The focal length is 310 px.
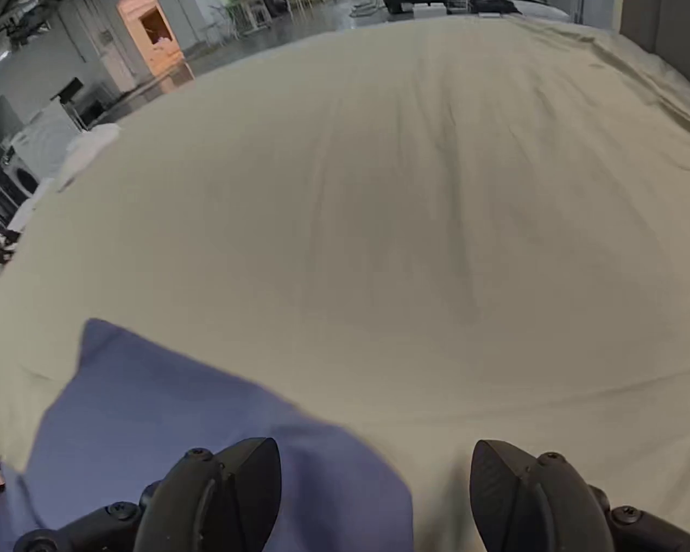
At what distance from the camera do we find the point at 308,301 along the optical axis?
13.3 cm

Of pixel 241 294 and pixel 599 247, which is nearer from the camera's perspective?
pixel 599 247

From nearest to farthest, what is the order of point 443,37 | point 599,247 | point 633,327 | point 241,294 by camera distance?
point 633,327 → point 599,247 → point 241,294 → point 443,37

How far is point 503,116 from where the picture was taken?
16.5 centimetres

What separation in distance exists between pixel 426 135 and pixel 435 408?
5.98 inches

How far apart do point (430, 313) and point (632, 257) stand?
10.0 cm

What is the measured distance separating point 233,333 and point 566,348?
14.1 cm

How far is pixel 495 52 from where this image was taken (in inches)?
8.68

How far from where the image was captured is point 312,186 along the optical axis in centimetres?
17.3

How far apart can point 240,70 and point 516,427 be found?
506 mm

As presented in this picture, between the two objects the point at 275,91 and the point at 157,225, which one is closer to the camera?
the point at 157,225

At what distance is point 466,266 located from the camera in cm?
12.0

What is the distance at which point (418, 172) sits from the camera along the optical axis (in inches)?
6.14

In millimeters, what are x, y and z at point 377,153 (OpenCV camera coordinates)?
(18, -73, 173)

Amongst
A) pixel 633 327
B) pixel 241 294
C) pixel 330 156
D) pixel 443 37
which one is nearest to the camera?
pixel 633 327

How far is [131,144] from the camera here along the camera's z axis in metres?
0.379

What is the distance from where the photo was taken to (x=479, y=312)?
10.8 cm

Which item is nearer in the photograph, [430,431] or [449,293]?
[430,431]

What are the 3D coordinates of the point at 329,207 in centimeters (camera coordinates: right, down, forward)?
(-0.9, -3.6, 16.0)

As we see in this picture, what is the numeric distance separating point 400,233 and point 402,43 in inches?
10.68

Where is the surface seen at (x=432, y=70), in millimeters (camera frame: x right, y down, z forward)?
(68, -176, 219)

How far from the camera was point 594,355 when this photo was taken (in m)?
0.086

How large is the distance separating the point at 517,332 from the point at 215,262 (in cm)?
15.3
